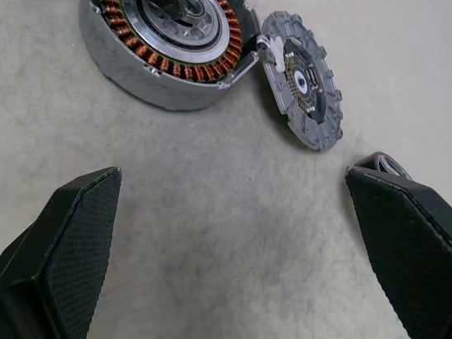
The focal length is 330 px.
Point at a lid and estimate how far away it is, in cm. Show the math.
Position in the image: (299, 75)
Opposite edges: (277, 12), (327, 148)
Size in pixels = sqrt((327 - 277)**2 + (148 - 12)**2) = 145 px
Real size ~ 9.2 cm
Distance = focal length * real size / size in pixels = 330 * 9.2 / 145 = 20.9 cm
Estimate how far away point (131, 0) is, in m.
0.142
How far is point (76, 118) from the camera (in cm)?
13.4
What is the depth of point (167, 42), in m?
0.145
